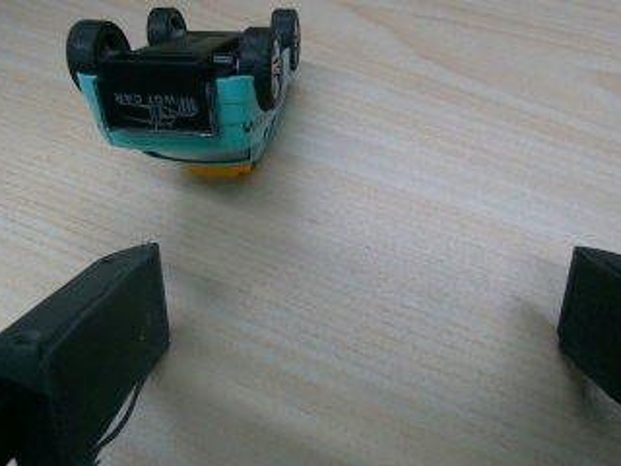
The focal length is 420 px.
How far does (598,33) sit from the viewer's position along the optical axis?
14.3 centimetres

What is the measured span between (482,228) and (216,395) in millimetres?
77

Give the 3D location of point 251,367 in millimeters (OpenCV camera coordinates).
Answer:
(-13, 30, 95)

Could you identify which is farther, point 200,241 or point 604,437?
point 200,241

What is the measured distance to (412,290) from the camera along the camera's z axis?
10.2 cm

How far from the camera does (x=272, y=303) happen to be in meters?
0.10

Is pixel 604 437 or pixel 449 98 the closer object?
pixel 604 437

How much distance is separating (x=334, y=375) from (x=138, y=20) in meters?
0.14

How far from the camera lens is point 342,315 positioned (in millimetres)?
100

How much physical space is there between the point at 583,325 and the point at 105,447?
0.10 m

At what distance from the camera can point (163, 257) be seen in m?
0.11

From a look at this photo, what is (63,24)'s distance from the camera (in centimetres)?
15.4

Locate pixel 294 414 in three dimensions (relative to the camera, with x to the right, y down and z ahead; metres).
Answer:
(-0.003, 0.039, 0.090)

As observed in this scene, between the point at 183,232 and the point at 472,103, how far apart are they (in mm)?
95

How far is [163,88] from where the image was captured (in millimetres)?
79

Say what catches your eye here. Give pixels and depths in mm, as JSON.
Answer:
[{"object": "toy car", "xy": [189, 88], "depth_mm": 78}]

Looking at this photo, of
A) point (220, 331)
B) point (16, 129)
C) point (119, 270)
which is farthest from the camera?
point (16, 129)

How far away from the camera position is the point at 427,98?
0.13 metres
